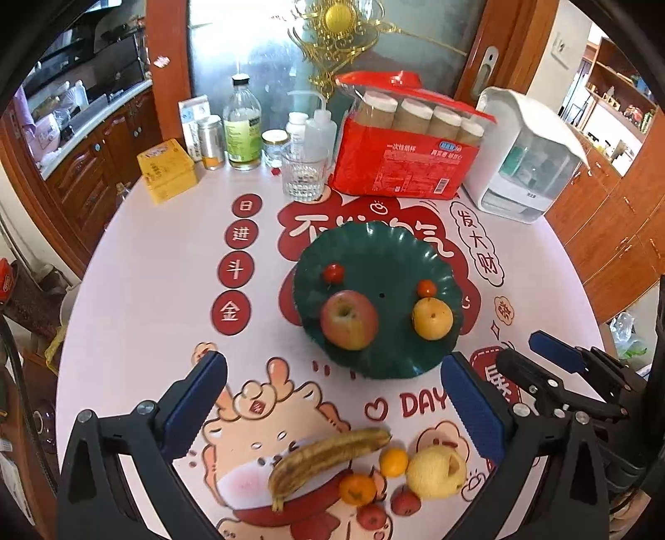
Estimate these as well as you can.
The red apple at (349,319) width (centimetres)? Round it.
7 centimeters
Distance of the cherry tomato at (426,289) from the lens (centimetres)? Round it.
34 centimeters
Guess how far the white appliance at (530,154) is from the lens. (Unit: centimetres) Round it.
37 centimeters
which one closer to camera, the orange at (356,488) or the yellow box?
The orange
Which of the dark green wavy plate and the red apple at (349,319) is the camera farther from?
The dark green wavy plate
